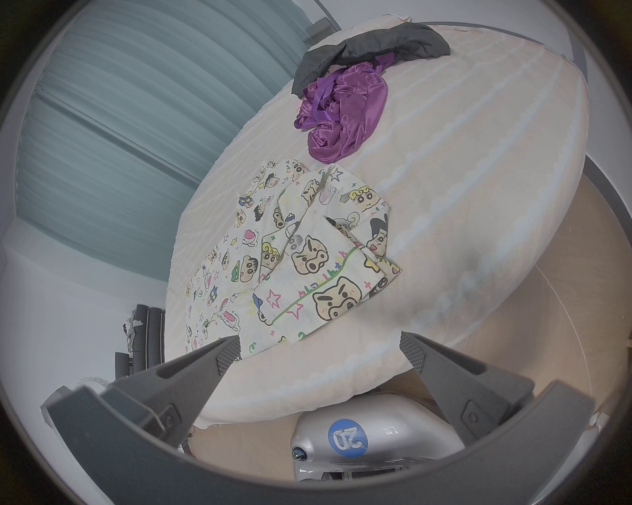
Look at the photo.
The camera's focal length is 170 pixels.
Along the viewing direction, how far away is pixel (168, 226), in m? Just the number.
1.466
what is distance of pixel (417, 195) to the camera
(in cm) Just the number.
17.5
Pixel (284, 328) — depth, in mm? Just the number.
200
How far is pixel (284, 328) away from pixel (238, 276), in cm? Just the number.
18.7
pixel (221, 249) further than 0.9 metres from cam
nope
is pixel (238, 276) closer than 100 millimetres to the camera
nope
